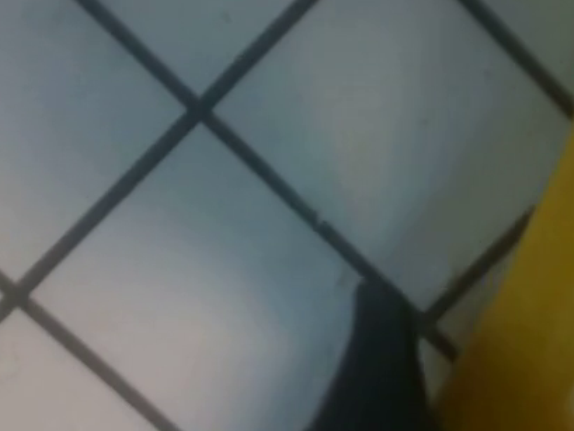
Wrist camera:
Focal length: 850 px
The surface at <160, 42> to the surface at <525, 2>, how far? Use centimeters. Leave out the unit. 7.0
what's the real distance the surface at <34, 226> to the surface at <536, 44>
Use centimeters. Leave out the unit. 10.3
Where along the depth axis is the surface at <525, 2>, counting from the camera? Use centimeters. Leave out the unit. 16.4
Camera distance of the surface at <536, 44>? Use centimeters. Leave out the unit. 16.5
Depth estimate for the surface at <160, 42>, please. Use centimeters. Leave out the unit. 16.0
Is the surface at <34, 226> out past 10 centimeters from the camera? Yes.
